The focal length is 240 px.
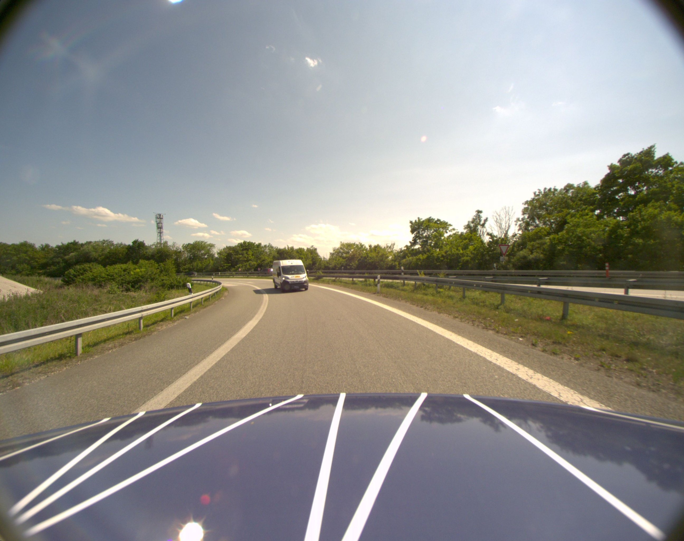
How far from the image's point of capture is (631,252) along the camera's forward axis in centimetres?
1392

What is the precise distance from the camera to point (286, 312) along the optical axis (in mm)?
9914

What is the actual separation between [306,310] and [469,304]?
6323mm

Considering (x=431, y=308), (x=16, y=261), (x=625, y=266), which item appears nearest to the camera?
(x=431, y=308)

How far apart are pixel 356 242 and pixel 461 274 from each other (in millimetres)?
36434

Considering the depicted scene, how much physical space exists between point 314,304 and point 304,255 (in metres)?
58.3

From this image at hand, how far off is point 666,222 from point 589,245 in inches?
136

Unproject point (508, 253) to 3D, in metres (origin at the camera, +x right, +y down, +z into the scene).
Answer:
(14.36, -1.74, 20.90)

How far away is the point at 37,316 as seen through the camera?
1520 centimetres

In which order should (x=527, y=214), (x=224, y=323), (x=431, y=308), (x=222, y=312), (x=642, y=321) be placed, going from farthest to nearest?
(x=527, y=214)
(x=222, y=312)
(x=431, y=308)
(x=224, y=323)
(x=642, y=321)

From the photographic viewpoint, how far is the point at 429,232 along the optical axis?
36766 millimetres

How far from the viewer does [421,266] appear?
31.9 metres

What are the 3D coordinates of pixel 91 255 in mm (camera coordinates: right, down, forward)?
(-82324, -5696, 78444)

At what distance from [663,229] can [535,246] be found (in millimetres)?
6562

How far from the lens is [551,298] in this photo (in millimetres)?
6085

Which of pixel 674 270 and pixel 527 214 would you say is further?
pixel 527 214

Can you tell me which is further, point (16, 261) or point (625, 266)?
point (16, 261)

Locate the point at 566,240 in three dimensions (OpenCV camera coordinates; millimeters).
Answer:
(16499, -2421, 17780)

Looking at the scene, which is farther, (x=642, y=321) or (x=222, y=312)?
(x=222, y=312)

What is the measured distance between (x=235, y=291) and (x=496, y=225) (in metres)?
32.2

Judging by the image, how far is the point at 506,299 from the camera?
28.3 feet

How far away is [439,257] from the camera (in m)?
28.5

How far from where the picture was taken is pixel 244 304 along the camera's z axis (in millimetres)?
13286
